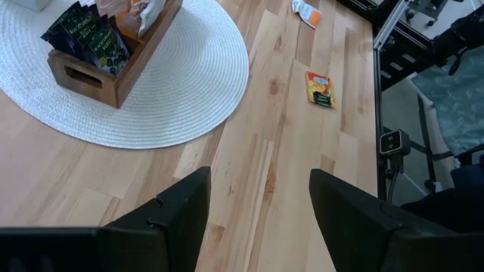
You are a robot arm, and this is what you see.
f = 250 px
Horizontal and vertical move so the jaws point at the brown wooden tray at <79, 76>?
[A] left: 204 mm, up: 26 mm
[B] left: 204 mm, down: 26 mm
[C] right: 204 mm, up: 26 mm
[D] right: 204 mm, down: 26 mm
[A] left: 204 mm, up: 26 mm
Distance the end effector must still advance to draw level with the brown wooden tray at <79, 76>?
[A] 118 mm
[B] 538 mm
[C] 324 mm
[D] 196 mm
[D] 196 mm
